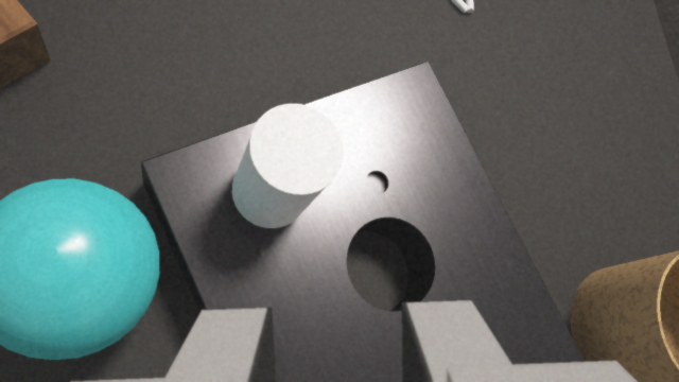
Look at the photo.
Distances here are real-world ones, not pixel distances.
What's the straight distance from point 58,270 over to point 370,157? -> ~0.121 meters
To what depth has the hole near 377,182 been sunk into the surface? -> ~0.004 meters
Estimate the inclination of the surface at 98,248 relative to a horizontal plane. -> ~23 degrees
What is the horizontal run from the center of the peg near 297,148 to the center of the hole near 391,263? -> ~0.054 meters
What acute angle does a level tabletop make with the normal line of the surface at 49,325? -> ~48 degrees
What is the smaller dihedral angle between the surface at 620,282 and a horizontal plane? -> ~89 degrees
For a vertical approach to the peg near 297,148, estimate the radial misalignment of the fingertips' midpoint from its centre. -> ~0.060 meters
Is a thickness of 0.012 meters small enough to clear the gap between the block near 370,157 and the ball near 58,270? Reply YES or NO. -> NO
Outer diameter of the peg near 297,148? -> ~0.029 meters
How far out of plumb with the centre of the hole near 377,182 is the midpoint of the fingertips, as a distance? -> ~0.081 meters
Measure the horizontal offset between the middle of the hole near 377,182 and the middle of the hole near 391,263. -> ~0.033 meters
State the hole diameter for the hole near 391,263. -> ~0.037 meters
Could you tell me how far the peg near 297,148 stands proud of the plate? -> ~0.048 meters
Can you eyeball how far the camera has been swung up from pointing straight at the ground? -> ~23 degrees
